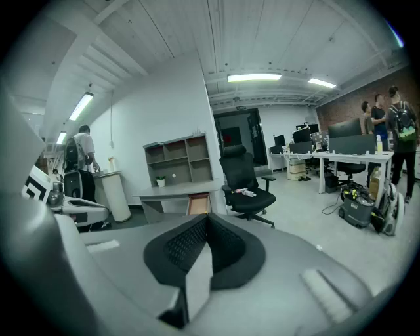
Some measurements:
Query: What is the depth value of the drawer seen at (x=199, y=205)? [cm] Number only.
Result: 91.1
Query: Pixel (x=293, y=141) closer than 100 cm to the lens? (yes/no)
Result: No
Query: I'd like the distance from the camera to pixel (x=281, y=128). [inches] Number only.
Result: 124.0
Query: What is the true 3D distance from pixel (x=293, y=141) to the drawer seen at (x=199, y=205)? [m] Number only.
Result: 2.766
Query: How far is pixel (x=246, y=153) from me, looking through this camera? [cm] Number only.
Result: 149.2
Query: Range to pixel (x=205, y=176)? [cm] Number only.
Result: 129.1
